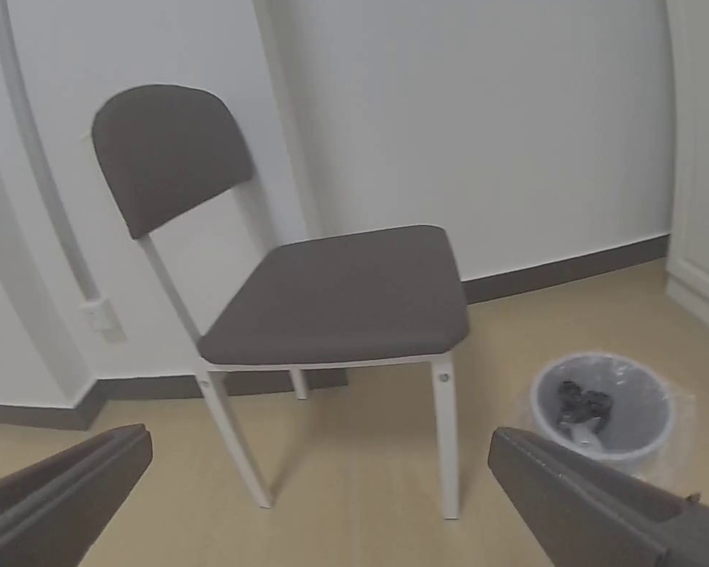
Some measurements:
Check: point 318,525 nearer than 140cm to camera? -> Yes.
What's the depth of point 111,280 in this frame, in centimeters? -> 87.4cm.
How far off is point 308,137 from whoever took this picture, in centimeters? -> 99.4cm.
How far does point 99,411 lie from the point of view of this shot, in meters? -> 1.012m.
